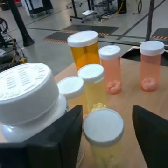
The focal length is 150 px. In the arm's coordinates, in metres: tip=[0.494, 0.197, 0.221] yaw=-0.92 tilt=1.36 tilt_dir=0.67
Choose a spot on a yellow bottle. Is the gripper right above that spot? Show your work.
Yellow bottle: at (103, 129)
Spot straight below the gripper: (108, 111)
Error right in the image ≈ -0.005 m
Error up in the image ≈ -0.019 m
Image right, in the arm's axes = (cos(yaw), sin(yaw)) = (cos(-0.92), sin(-0.92)) = (0.606, -0.796)
Image up, in the arm's axes = (-sin(yaw), cos(yaw)) = (0.796, 0.606)
Move = error right × image right + error up × image up = -0.005 × (0.606, -0.796) + (-0.019) × (0.796, 0.606) = (-0.018, -0.008) m
Target = tip + move = (0.494, 0.197) + (-0.018, -0.008) = (0.476, 0.189) m
Length of the move = √((-0.018)² + (-0.008)²) = 0.01970 m
Lined up (within 0.02 m)? 0.01970 < 0.02, so yes
